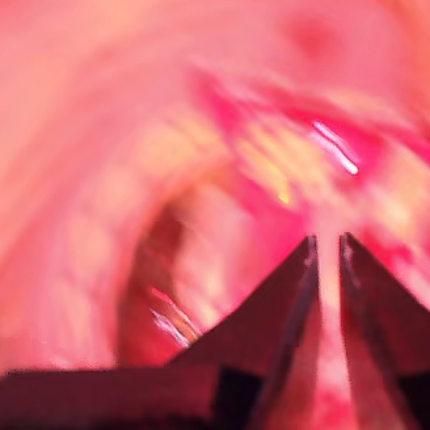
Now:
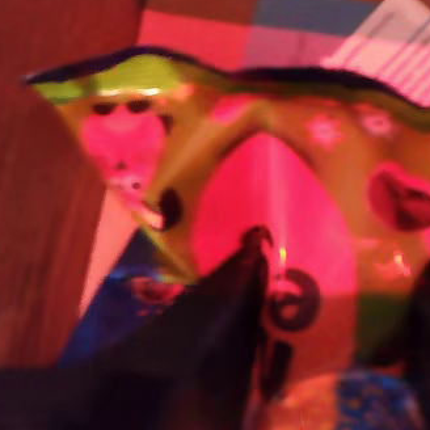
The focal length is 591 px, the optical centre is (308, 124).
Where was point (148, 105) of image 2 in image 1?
out of view
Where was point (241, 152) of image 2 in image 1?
out of view
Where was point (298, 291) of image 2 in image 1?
out of view
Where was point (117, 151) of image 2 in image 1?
out of view
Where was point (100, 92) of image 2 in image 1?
out of view
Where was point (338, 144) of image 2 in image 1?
out of view
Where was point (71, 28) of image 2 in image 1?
out of view
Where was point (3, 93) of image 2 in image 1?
out of view
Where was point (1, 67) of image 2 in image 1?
out of view
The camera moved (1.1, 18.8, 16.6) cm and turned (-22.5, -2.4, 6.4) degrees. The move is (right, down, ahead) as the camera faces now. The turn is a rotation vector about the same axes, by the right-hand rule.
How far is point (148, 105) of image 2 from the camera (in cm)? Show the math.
Same point in image 1: out of view, so can't triangulate
Estimated depth ≈ 11.8 cm
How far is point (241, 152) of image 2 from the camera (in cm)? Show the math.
Same point in image 1: out of view, so can't triangulate
Estimated depth ≈ 10.8 cm
